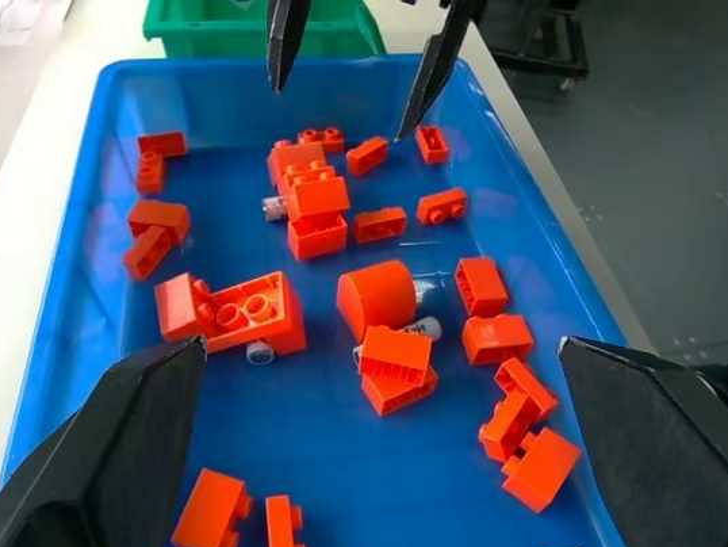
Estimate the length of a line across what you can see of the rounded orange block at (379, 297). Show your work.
Physical span ≈ 4.1 cm
Opposite edges: (341, 312), (415, 284)
Apparent span = √((415 − 341)² + (312 − 284)²) = 79 px
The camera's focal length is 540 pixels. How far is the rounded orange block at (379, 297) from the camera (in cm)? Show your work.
Depth = focal length × physical span ÷ apparent span = 540 × 4.1 ÷ 79 = 28.0 cm
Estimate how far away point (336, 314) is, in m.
0.28
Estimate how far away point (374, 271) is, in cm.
26.4
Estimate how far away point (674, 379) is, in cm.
7.3
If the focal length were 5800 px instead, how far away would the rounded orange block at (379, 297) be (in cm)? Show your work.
Depth = focal length × physical span ÷ apparent span = 5800 × 4.1 ÷ 79 = 301.0 cm
